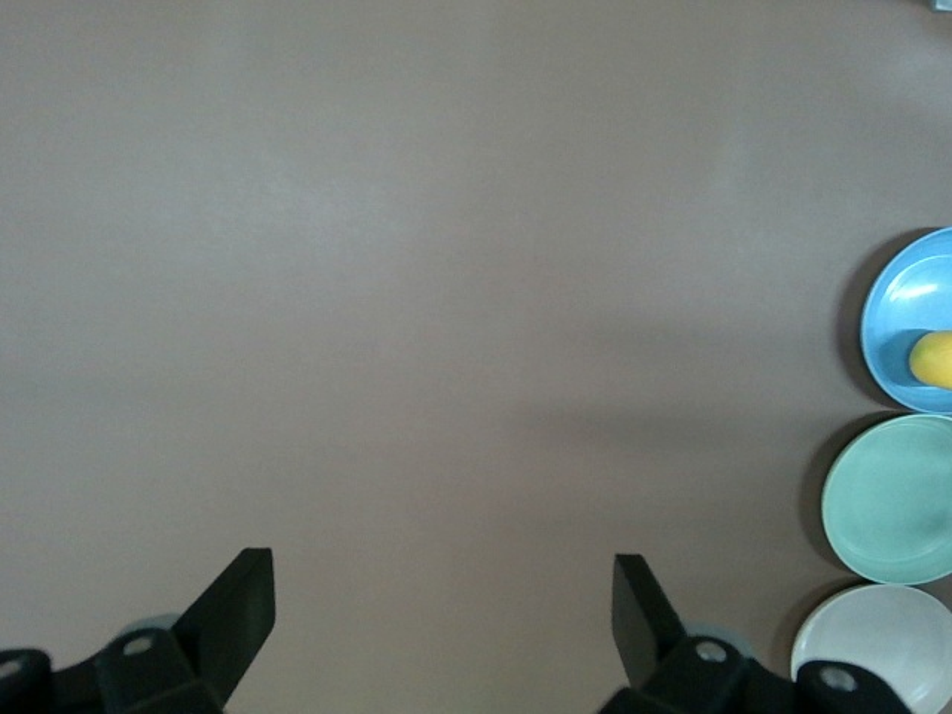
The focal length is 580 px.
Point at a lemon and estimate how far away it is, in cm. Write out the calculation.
Location: (930, 357)
Opposite edges: (930, 332), (930, 384)
Span in pixels = 384 - 332 = 52 px
Real span ≈ 5.4 cm
Depth = focal length · real span / span in pixels = 580 · 5.4 / 52 = 60.2 cm
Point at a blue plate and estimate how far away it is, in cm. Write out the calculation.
Location: (911, 296)
Opposite edges: (905, 249), (905, 405)
Span in pixels = 405 - 249 = 156 px
Real span ≈ 16.6 cm
Depth = focal length · real span / span in pixels = 580 · 16.6 / 156 = 61.7 cm
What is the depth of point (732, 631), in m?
0.673
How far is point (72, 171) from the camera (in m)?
0.581
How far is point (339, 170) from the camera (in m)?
0.584
